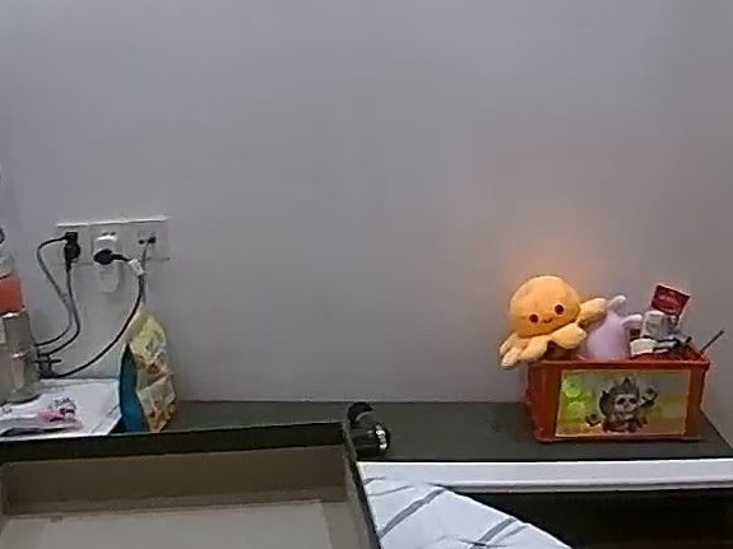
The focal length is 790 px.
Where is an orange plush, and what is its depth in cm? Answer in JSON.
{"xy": [548, 319], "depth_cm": 136.8}
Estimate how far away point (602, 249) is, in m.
1.48
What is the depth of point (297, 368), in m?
1.63
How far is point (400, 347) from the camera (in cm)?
159.1
